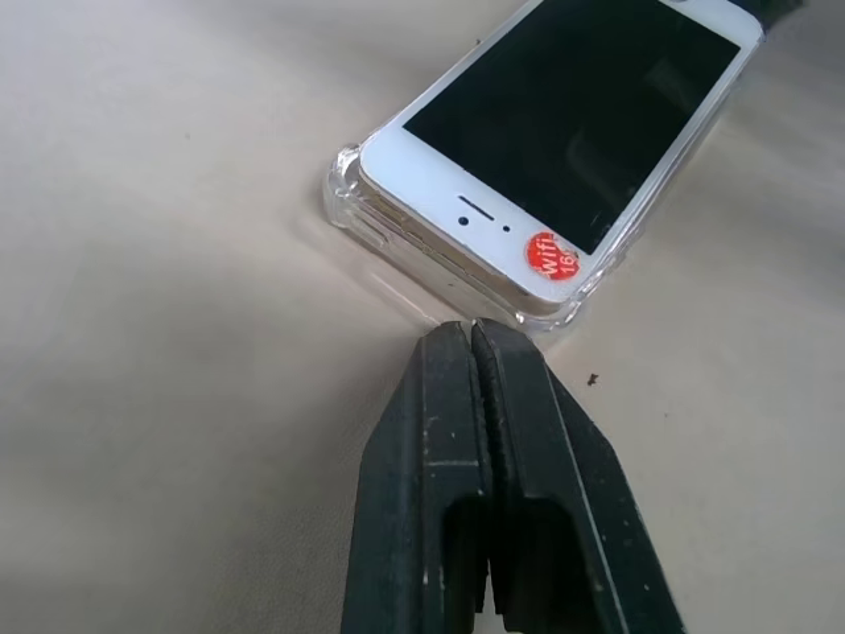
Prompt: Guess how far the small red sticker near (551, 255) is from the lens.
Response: I'd say 10.5 cm.

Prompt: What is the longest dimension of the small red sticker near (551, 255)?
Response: around 1.1 cm

